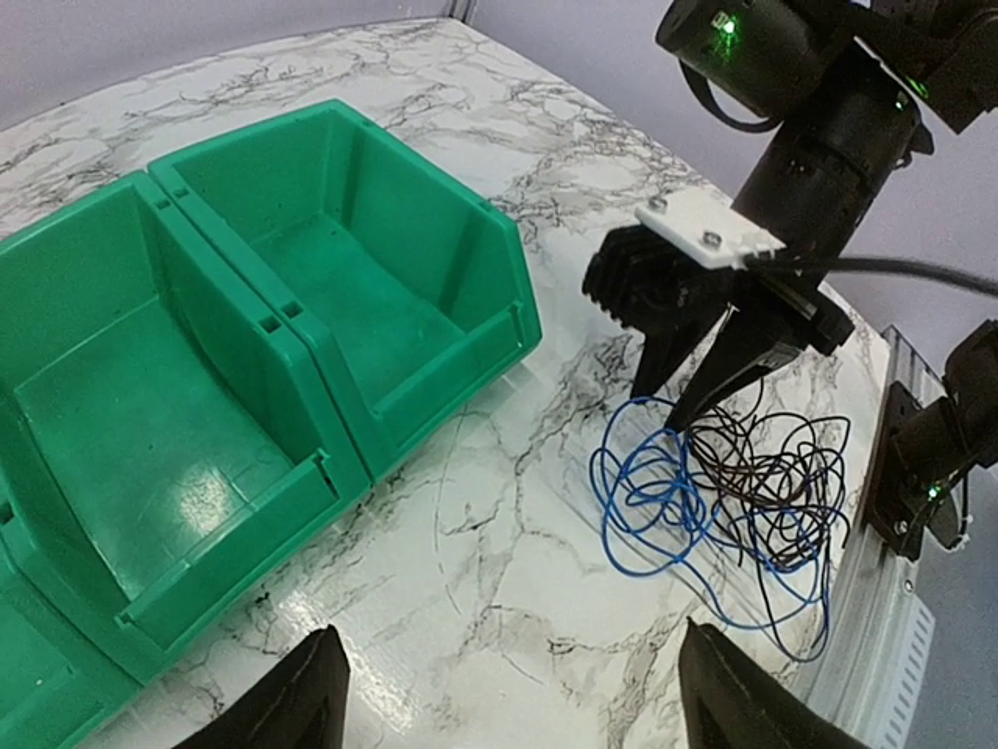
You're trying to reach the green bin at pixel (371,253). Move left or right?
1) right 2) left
2
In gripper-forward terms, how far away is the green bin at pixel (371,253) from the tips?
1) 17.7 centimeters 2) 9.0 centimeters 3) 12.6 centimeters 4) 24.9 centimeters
4
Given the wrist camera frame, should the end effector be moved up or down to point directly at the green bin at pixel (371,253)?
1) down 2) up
2
